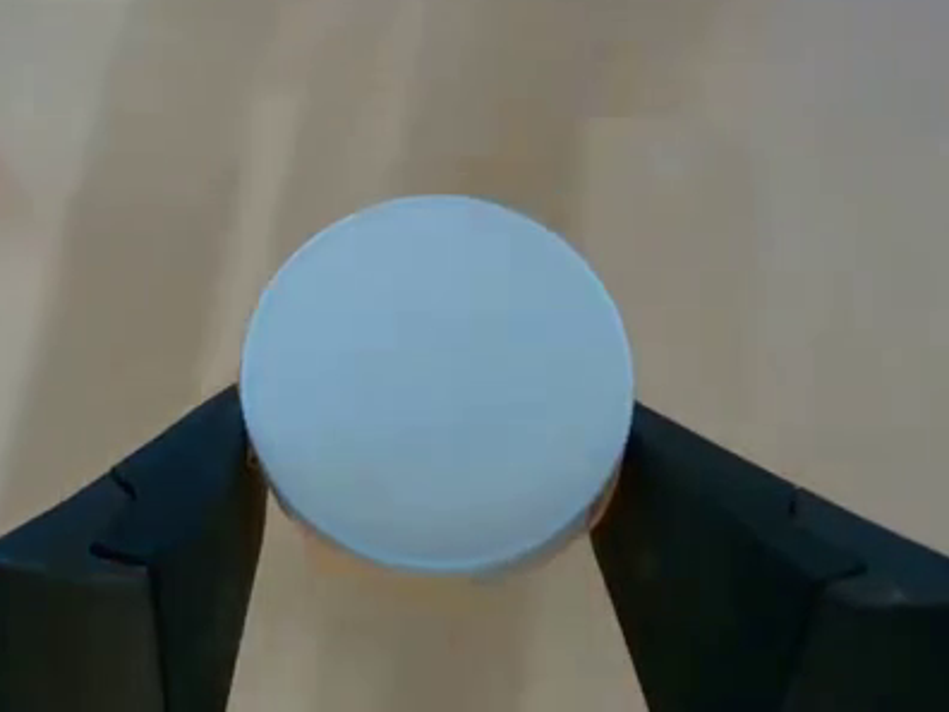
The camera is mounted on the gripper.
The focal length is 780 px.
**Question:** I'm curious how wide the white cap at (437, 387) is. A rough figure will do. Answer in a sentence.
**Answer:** I'd say 2 in.

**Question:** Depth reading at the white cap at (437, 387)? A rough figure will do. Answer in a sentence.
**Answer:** The depth is 3 in.

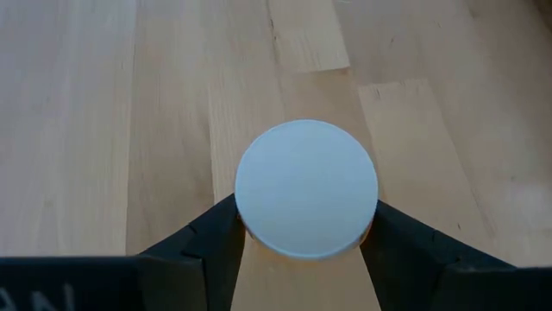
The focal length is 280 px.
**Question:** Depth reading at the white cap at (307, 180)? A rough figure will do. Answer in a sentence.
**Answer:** The depth is 3 in.

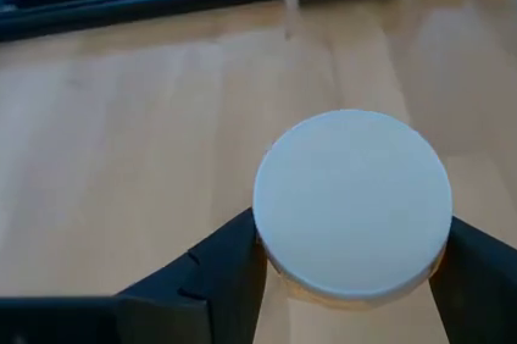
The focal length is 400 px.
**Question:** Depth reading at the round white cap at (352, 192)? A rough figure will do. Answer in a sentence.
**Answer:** The depth is 3 in.

